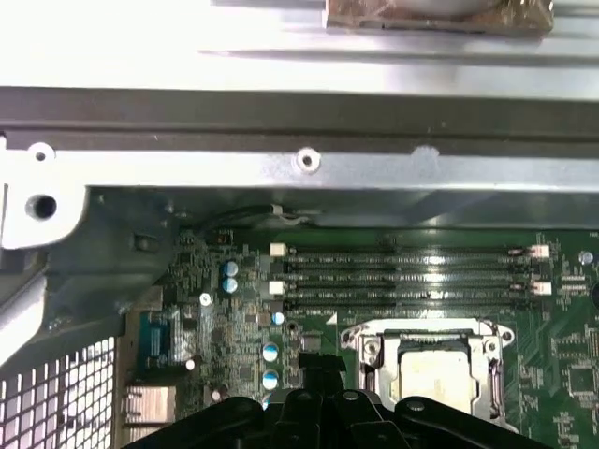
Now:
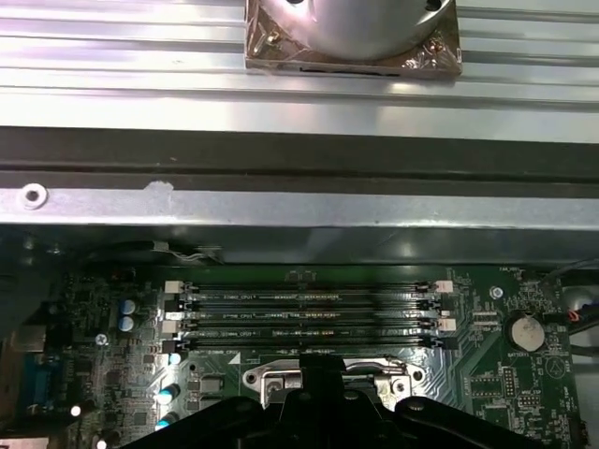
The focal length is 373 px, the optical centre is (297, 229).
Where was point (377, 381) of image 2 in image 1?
[470, 340]
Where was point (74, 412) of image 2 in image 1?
[189, 366]
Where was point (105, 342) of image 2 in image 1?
[208, 302]
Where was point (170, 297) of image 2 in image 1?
[272, 260]
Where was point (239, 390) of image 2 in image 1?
[337, 348]
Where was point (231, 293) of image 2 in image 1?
[328, 256]
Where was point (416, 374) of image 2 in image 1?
[505, 335]
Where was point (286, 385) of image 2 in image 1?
[385, 343]
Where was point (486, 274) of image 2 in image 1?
[575, 239]
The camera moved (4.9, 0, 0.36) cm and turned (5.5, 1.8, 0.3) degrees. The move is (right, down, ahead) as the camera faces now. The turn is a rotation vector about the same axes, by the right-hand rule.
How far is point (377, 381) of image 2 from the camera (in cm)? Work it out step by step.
In image 1: (470, 340)
Lens distortion: small
Without the rotation = (470, 340) rotated by (-5.5, -1.8, -0.3) degrees = (462, 377)
Shift in x = 462 - 377 = 85 px
Pixels from centre = 462 - 297 = 165 px
Depth = (focal length * move right - pixels from centre * move ahead) / shift = (373 * 4.9 - 165 * 0.36) / 85 = (1827.7 - 59.4) / 85 = 1768.3 / 85 = 20.8 cm
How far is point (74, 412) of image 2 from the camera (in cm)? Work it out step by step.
In image 1: (189, 366)
Lens distortion: small
Without the rotation = (189, 366) rotated by (-5.5, -1.8, -0.3) degrees = (172, 411)
Shift in x = 172 - 74 = 98 px
Pixels from centre = 172 - 297 = -125 px
Depth = (focal length * move right - pixels from centre * move ahead) / shift = (373 * 4.9 - (-125) * 0.36) / 98 = (1827.7 - (-45)) / 98 = 1872.7 / 98 = 19.1 cm
